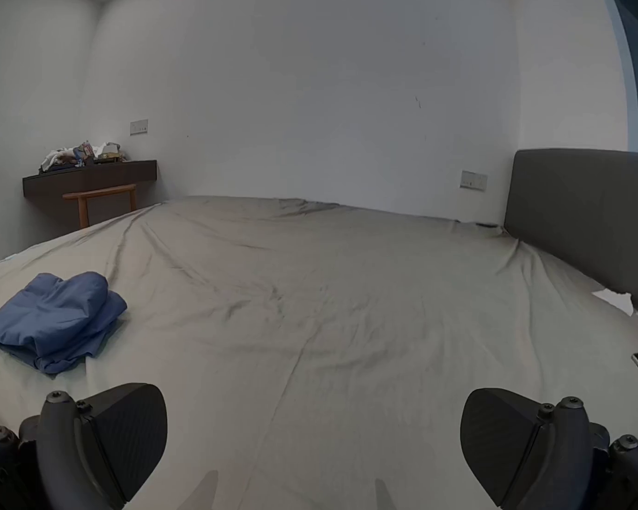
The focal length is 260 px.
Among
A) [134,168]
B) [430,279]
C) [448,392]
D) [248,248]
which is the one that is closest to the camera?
[448,392]

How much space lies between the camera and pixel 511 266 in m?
0.694

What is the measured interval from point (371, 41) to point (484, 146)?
2.926 ft

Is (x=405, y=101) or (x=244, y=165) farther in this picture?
(x=244, y=165)

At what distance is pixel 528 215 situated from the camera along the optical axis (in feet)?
3.593

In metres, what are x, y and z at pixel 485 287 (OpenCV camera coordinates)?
(0.395, 0.076, 0.542)

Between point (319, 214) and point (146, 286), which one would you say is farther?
point (319, 214)

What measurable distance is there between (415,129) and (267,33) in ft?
3.440

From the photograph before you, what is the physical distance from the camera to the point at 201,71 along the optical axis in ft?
4.227

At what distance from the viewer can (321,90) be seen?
1.288 metres

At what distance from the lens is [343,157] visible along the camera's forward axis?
4.590 feet

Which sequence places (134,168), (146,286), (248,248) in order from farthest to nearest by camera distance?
1. (134,168)
2. (248,248)
3. (146,286)

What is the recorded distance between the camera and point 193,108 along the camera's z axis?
137.1cm

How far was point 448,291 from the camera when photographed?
513 millimetres

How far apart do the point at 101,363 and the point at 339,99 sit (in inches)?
59.33

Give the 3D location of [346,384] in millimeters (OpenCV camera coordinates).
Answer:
(30, 143, 268)

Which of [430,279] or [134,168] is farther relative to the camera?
[134,168]

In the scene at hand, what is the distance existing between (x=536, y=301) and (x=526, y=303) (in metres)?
0.040

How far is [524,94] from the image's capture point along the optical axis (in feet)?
3.560

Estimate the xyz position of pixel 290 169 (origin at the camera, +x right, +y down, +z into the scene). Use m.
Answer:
(-0.160, -0.489, 1.448)

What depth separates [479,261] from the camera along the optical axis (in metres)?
0.716

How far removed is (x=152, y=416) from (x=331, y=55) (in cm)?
165.6

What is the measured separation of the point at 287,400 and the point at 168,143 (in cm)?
178.4
